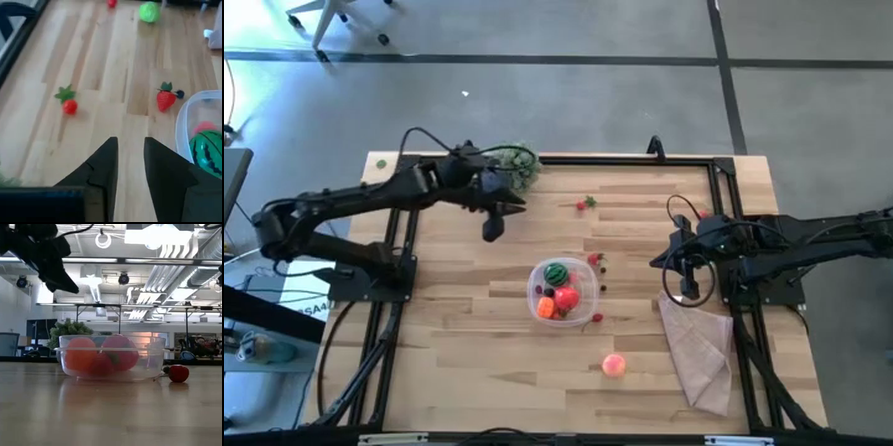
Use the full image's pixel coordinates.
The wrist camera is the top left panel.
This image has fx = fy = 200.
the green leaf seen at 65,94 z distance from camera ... 360 millimetres
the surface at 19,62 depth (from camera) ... 411 millimetres
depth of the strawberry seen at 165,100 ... 331 millimetres
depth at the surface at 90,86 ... 376 millimetres
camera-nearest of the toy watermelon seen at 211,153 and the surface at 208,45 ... the toy watermelon seen at 211,153
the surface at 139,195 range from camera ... 270 millimetres
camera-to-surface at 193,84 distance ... 379 millimetres
